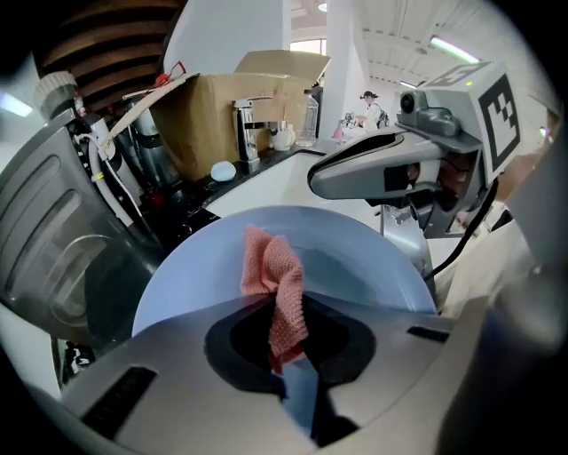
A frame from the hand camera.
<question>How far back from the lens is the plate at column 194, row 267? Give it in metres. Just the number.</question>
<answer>0.120</answer>
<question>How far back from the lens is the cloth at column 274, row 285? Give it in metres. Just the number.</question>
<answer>0.099</answer>
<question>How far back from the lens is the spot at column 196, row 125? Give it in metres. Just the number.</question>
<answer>0.274</answer>
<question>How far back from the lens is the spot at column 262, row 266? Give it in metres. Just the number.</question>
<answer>0.108</answer>
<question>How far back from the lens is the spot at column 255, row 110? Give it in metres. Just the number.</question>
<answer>0.322</answer>
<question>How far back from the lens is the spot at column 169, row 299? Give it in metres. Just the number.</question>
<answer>0.092</answer>
